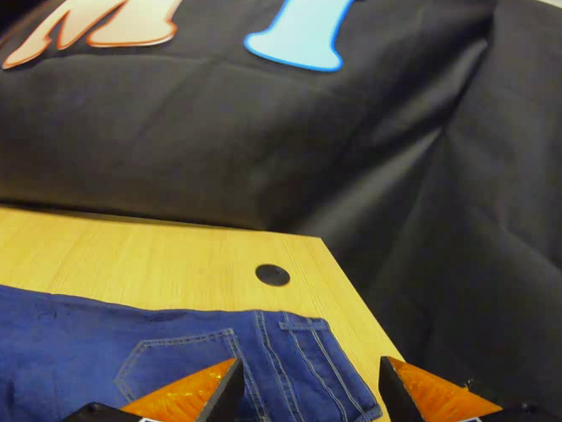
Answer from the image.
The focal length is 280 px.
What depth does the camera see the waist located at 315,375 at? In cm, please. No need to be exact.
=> Somewhere near 22 cm.
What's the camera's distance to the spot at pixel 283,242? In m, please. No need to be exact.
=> Depth: 0.49 m.
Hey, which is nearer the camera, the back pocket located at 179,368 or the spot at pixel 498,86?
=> Pretty sure it's the back pocket located at 179,368.
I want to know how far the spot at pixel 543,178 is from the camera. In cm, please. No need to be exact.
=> I'd estimate 36 cm.
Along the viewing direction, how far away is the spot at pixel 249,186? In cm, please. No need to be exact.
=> Depth: 45 cm.
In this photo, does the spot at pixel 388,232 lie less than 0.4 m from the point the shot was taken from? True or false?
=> false
